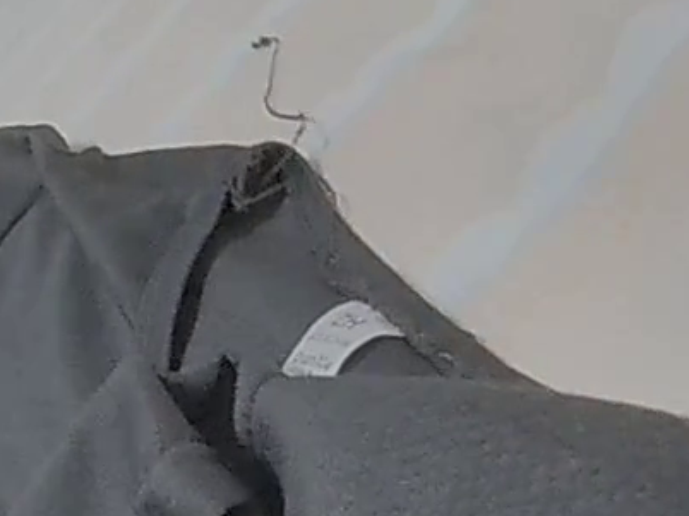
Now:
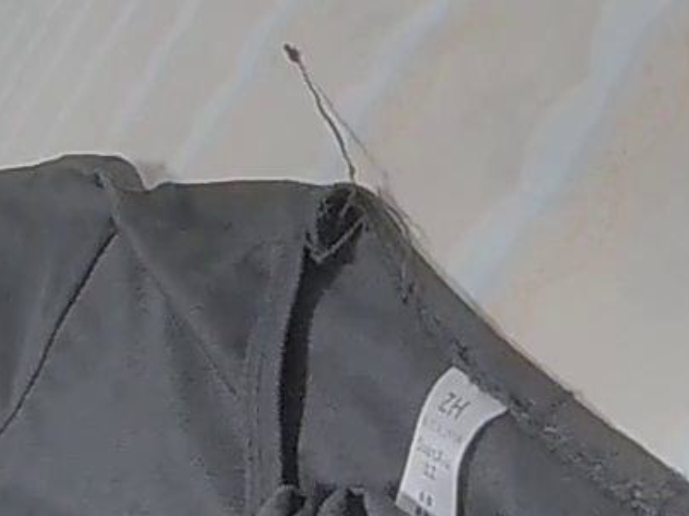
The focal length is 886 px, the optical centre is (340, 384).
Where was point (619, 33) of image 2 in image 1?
[642, 50]
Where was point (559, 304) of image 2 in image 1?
[556, 313]
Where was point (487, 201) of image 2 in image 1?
[477, 207]
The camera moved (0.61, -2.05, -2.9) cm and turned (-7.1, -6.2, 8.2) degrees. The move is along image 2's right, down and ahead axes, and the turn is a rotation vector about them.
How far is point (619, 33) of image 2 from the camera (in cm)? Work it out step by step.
Match in image 1: (642, 50)
Lens distortion: too large to triangulate
Estimated depth ≈ 18.0 cm
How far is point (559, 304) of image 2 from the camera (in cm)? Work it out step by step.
Match in image 1: (556, 313)
Lens distortion: small
Without the rotation = (556, 313) rotated by (7.1, 6.2, -8.2) degrees = (645, 158)
Parallax in y = 158 − 304 = -146 px
Pixels from centre = 158 − 384 = -226 px
Depth = (focal length × move down − pixels from centre × move ahead) / parallax = (886 × (-2.05) − (-226) × (-2.9)) / (-146) = (-1816.3 − 655.4) / (-146) = -2471.7 / (-146) = 16.9 cm
